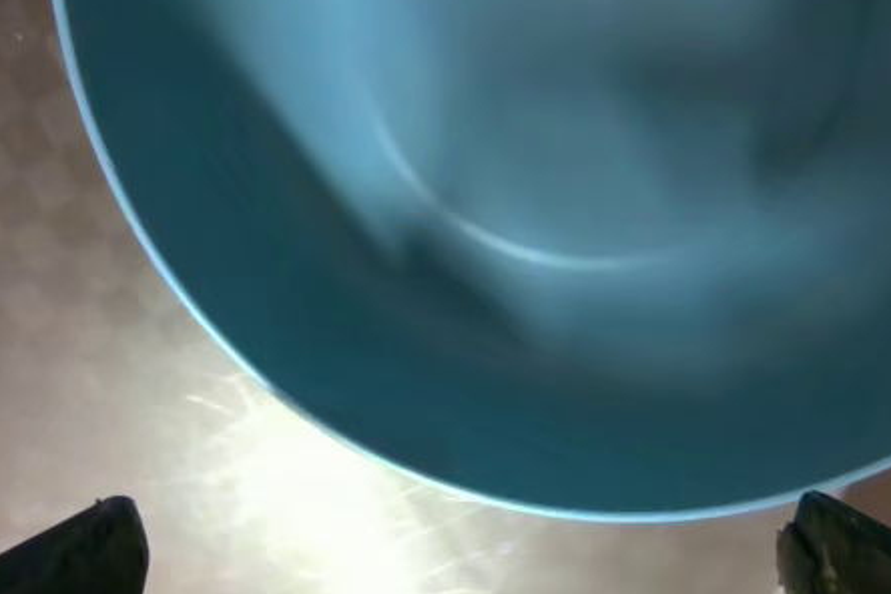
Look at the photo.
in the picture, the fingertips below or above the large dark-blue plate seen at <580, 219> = below
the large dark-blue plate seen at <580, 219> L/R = right
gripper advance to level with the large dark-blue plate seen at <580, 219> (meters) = 0.086
